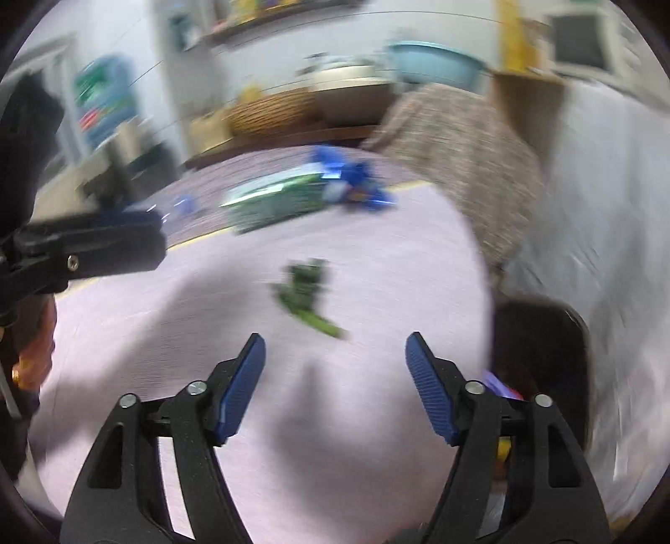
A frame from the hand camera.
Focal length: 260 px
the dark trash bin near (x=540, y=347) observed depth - 36 cm
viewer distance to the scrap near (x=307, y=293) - 20 cm
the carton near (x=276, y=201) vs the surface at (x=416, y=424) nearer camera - The surface at (x=416, y=424)
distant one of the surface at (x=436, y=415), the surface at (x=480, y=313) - The surface at (x=480, y=313)
